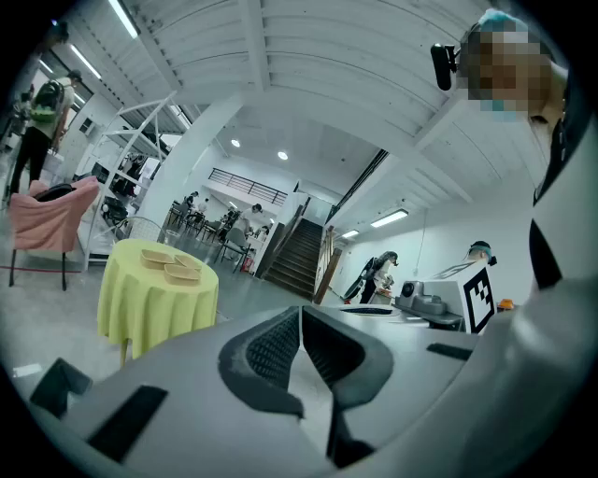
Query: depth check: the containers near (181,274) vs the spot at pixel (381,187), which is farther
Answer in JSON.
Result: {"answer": "spot at pixel (381,187)"}
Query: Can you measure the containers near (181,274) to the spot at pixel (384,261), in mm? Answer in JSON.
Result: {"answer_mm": 2514}
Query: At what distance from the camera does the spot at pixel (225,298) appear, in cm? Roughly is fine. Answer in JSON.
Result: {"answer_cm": 149}
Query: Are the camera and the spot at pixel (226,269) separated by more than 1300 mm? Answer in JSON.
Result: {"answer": true}
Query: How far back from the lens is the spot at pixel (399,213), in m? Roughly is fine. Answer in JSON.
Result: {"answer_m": 2.35}
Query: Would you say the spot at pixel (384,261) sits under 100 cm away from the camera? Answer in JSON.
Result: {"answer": false}
